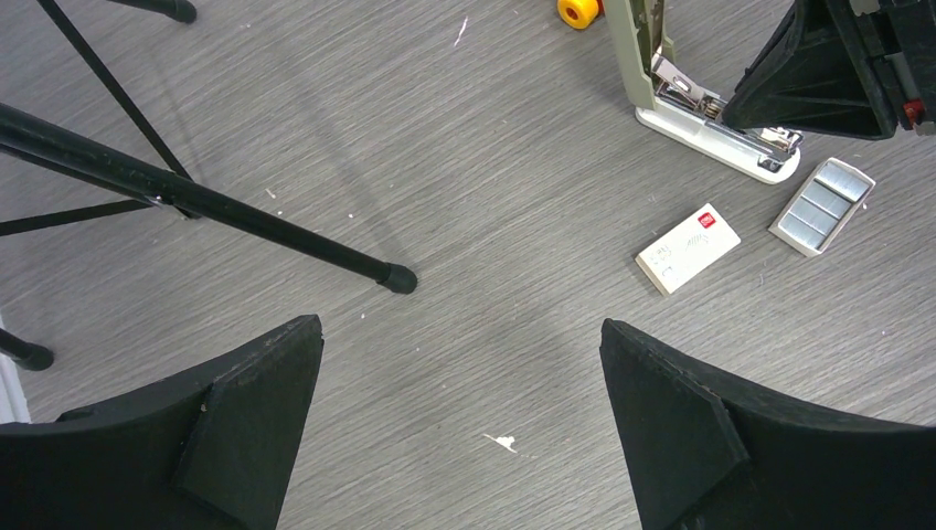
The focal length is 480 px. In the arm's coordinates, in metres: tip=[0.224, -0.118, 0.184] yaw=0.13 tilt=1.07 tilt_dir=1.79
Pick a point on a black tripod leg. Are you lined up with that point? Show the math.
Black tripod leg: at (220, 216)
Where the gripper would land, going straight down: (501, 342)
Error right in the image ≈ -0.122 m
Error up in the image ≈ 0.054 m
Image right, in the arm's axes = (cos(yaw), sin(yaw)) = (cos(0.13), sin(0.13)) = (0.992, 0.130)
Image up, in the arm's axes = (-sin(yaw), cos(yaw)) = (-0.130, 0.992)
Move = error right * image right + error up * image up = -0.122 * (0.992, 0.130) + 0.054 * (-0.130, 0.992) = (-0.128, 0.038) m
Goal = tip + move = (0.224, -0.118) + (-0.128, 0.038) = (0.096, -0.080) m
Length of the move = sqrt((-0.128)^2 + 0.038^2) = 0.134 m
Lined up (within 0.02 m)? 0.134 >= 0.02, so no
